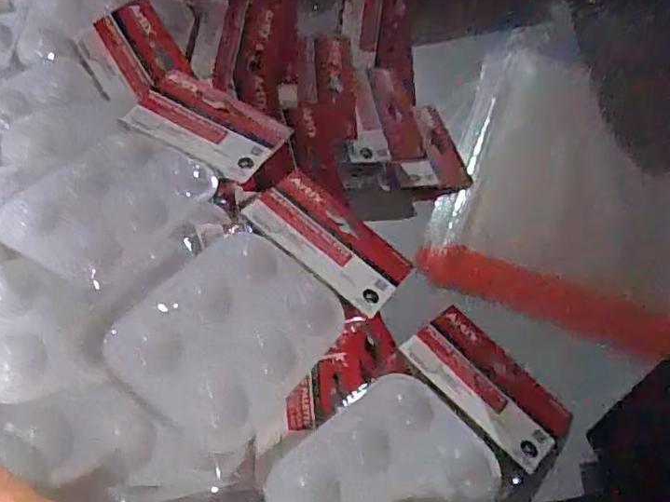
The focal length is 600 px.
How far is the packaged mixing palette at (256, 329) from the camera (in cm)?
33.5
